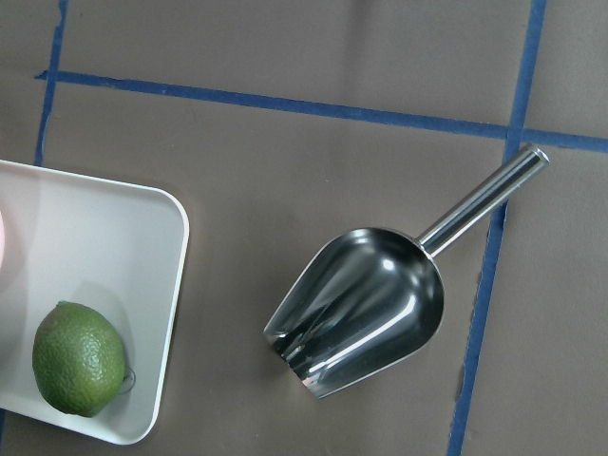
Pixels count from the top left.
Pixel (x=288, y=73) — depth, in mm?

around 364 mm

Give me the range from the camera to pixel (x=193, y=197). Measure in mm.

around 380 mm

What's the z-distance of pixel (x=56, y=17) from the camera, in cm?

around 40.5 cm

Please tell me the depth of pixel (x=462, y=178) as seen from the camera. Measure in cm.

around 33.9 cm

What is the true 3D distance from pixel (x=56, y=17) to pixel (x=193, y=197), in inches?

around 8.5 in

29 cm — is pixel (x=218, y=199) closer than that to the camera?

no

